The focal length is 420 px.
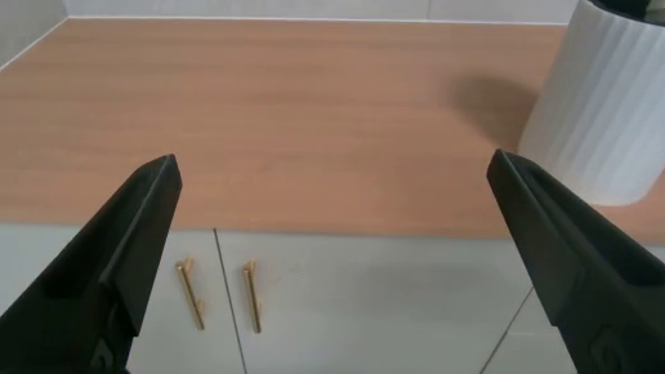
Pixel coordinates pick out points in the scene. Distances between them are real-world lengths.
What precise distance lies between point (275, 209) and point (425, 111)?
28.9 cm

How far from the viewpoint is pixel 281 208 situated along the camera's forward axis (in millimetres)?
440

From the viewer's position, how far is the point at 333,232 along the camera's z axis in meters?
0.43

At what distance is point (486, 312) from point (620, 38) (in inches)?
14.49

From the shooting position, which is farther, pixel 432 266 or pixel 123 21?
pixel 123 21

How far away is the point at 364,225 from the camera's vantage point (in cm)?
43.3

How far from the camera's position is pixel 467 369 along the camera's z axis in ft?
2.37

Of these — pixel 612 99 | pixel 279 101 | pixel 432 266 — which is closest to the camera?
pixel 612 99

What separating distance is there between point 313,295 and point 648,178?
0.40 metres

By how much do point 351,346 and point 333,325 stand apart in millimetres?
73

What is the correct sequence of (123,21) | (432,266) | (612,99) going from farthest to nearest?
(123,21) > (432,266) > (612,99)

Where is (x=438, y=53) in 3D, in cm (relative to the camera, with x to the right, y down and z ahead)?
(19.1, -24.3, 77.5)

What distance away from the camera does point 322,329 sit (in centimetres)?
61.5

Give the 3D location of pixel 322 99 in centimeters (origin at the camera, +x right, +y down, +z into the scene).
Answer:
(-1.6, -12.9, 62.2)

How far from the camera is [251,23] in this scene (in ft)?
2.81

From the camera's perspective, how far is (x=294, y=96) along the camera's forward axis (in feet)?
2.05

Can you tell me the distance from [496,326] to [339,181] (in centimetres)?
33.9

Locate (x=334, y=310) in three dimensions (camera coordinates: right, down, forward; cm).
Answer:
(0.1, 16.8, 57.5)

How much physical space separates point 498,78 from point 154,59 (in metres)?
0.58

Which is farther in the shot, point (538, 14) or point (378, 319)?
point (538, 14)

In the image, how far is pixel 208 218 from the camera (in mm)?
426

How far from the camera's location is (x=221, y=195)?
45.0 centimetres

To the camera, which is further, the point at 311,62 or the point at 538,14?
the point at 538,14
